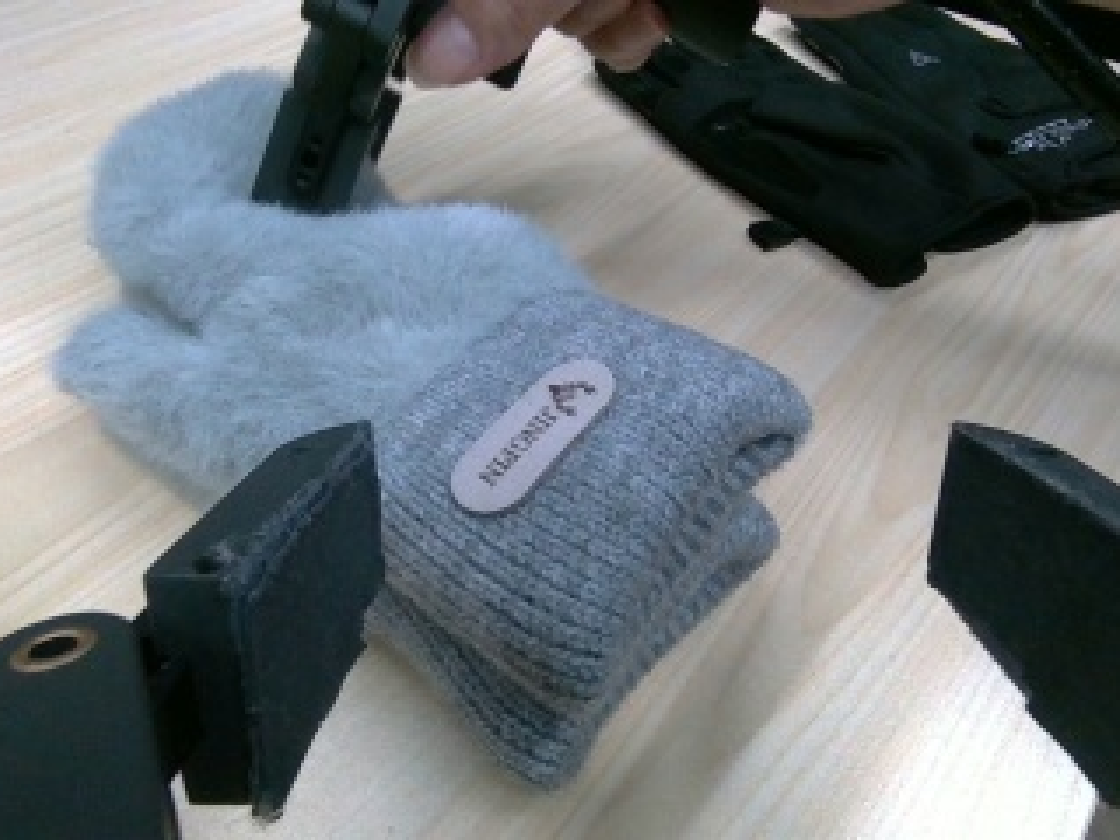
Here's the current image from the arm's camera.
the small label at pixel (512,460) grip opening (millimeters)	12
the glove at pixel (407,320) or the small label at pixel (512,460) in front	small label
